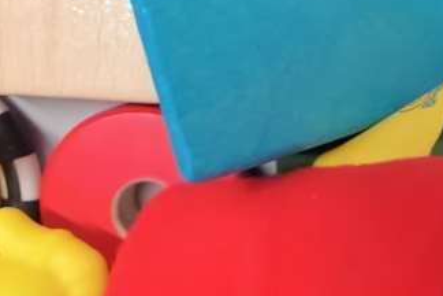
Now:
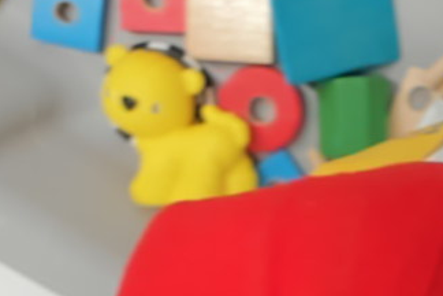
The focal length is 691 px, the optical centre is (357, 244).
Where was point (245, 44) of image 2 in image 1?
[89, 52]
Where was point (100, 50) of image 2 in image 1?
out of view
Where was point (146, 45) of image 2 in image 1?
out of view
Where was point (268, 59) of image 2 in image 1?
[154, 93]
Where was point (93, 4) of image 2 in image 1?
out of view
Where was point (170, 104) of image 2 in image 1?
out of view
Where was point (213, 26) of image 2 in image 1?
[2, 9]
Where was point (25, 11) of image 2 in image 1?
out of view
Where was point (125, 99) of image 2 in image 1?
out of view
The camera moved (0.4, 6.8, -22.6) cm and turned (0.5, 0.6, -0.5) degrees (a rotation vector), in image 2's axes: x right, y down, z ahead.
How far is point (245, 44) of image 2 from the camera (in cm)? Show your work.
Same point in image 1: (89, 52)
Lens distortion: small
Corrected for the turn = (89, 52) rotated by (-0.5, -0.6, 0.5) degrees = (83, 55)
Disparity in x = 83 - 245 = -162 px
Pixels from centre = 83 - 357 = -274 px
Depth = (focal length × move right - pixels from centre × move ahead) / disparity = (691 × 0.4 - (-274) × (-22.6)) / (-162) = (276.4 - 6192.4) / (-162) = -5916 / (-162) = 36.5 cm
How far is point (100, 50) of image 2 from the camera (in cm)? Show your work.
Same point in image 1: out of view, so can't triangulate
Estimated depth ≈ 38.2 cm
